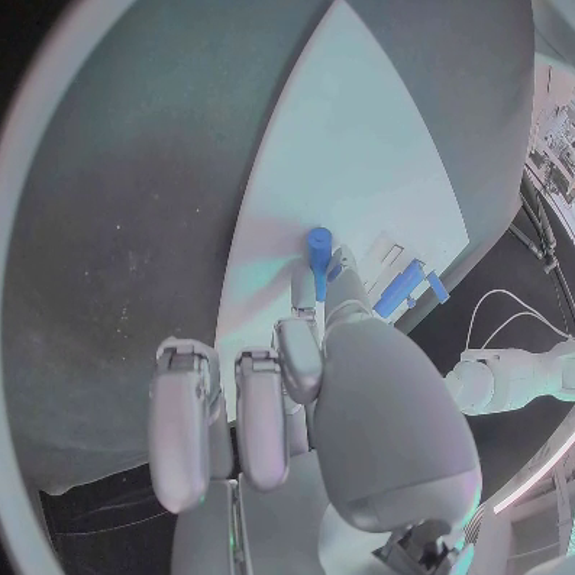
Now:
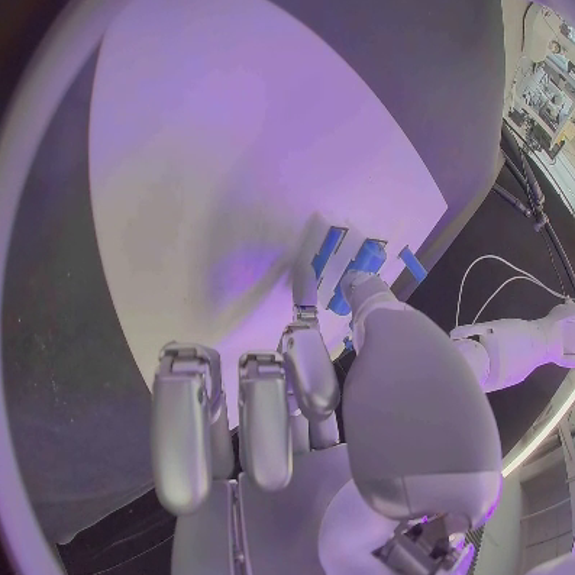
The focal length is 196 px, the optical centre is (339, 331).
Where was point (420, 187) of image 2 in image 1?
[454, 221]
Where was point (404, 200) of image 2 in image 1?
[442, 230]
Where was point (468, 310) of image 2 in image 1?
[478, 337]
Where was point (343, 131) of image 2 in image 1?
[419, 175]
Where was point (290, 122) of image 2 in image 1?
[394, 163]
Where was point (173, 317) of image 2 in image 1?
[269, 278]
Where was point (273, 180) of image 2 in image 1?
[372, 197]
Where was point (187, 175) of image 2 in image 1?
[329, 175]
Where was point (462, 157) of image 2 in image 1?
[488, 200]
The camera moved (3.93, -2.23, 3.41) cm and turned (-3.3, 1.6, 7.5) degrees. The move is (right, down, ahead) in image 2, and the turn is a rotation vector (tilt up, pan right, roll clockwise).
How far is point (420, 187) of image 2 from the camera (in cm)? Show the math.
In image 1: (454, 221)
Lens distortion: too large to triangulate
Depth by eye: about 16.4 cm
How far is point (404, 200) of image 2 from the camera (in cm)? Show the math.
In image 1: (442, 230)
Lens distortion: too large to triangulate
Depth by eye: about 16.3 cm
